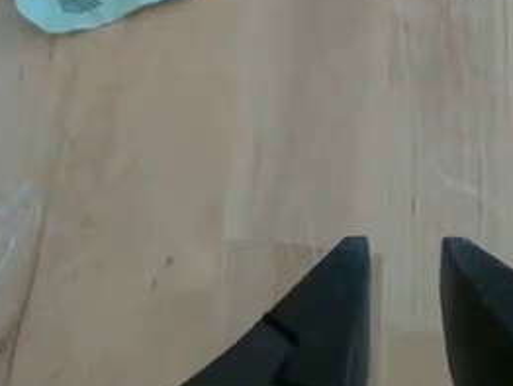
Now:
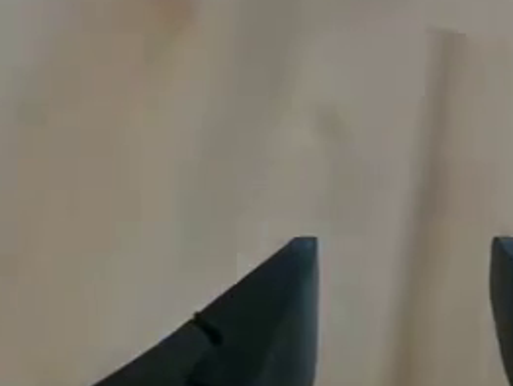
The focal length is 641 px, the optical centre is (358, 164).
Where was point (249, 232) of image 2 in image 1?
[355, 103]
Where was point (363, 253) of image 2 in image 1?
[479, 118]
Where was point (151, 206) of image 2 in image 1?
[243, 83]
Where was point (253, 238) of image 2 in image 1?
[360, 109]
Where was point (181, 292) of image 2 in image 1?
[291, 173]
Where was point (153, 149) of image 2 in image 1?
[235, 21]
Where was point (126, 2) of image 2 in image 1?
out of view
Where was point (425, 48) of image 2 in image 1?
out of view
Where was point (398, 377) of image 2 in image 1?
out of view
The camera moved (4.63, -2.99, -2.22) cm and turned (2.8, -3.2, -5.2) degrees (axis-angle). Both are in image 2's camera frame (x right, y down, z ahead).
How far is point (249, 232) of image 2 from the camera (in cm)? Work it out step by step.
Same point in image 1: (355, 103)
Lens distortion: small
Without the rotation = (355, 103) rotated by (-2.8, 3.2, 5.2) degrees = (395, 136)
Disparity in x = 395 - 249 = 146 px
Pixels from centre = 395 - 358 = 37 px
Depth = (focal length * move right - pixels from centre * move ahead) / disparity = (641 * 4.63 - 37 * (-2.22)) / 146 = (2967.83 - (-82.14)) / 146 = 3049.97 / 146 = 20.9 cm
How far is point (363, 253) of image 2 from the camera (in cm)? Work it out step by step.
Same point in image 1: (479, 118)
Lens distortion: small
Without the rotation = (479, 118) rotated by (-2.8, 3.2, 5.2) degrees = (519, 162)
Disparity in x = 519 - 363 = 156 px
Pixels from centre = 519 - 358 = 161 px
Depth = (focal length * move right - pixels from centre * move ahead) / disparity = (641 * 4.63 - 161 * (-2.22)) / 156 = (2967.83 - (-357.42)) / 156 = 3325.25 / 156 = 21.3 cm
